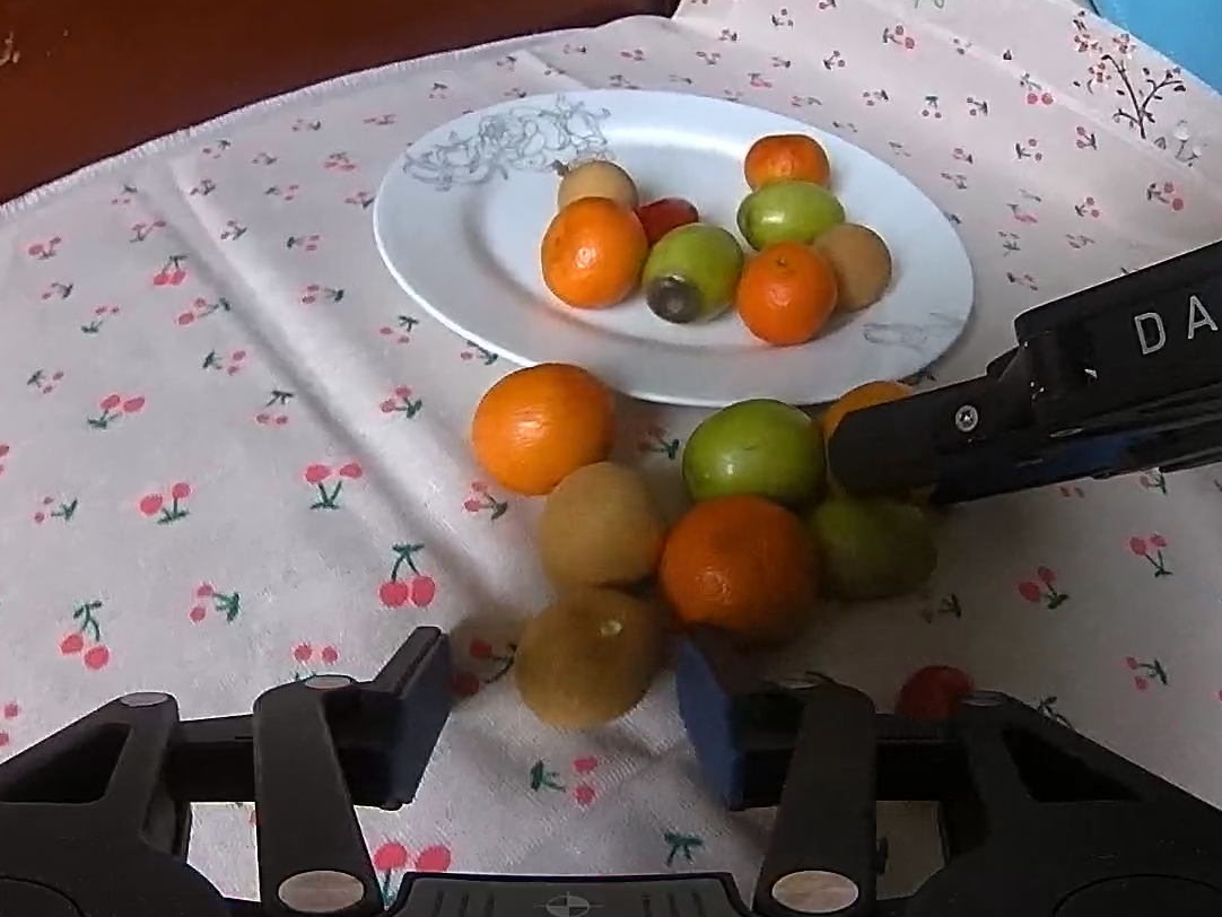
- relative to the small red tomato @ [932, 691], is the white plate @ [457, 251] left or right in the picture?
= left
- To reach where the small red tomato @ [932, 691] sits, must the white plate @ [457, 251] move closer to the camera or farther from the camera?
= closer
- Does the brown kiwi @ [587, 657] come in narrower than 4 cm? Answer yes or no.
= yes
